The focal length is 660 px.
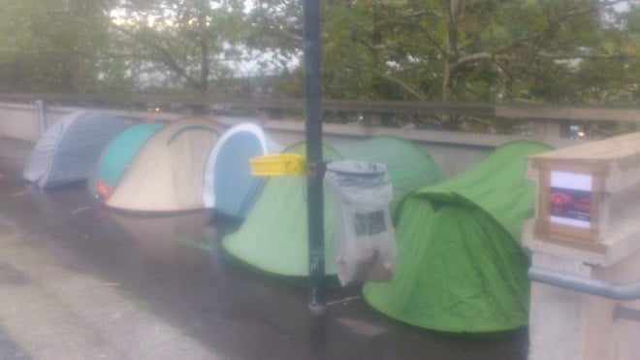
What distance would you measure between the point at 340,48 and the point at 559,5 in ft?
9.56

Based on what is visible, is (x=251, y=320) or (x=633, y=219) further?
(x=251, y=320)

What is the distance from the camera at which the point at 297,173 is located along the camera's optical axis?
5.40 metres

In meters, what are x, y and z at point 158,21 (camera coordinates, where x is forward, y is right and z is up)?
(14.30, -3.52, 3.44)

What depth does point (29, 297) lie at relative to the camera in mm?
6207

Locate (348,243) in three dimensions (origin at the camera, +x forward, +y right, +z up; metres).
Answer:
(5.08, 0.22, -0.49)

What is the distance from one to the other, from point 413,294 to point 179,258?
319 cm

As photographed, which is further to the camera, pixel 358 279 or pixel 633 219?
pixel 358 279

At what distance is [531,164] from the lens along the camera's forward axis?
9.18 ft

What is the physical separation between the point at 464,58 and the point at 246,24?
10.2ft

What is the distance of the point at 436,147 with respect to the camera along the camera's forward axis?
818cm

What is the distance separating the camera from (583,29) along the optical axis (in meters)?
7.38

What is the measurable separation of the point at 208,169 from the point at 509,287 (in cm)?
511

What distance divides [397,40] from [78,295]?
565cm

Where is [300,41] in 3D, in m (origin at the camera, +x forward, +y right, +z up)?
(9.72, -0.29, 2.05)

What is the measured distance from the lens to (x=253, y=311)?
5758 millimetres

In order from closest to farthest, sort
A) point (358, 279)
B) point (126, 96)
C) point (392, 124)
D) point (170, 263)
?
point (358, 279)
point (170, 263)
point (392, 124)
point (126, 96)

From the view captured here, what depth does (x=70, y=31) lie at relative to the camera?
14453 millimetres

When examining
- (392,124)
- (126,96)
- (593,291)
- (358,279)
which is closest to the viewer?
(593,291)

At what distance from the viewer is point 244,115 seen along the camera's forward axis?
463 inches

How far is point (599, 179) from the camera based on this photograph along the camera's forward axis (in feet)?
8.50

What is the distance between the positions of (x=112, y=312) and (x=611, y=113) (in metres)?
4.96
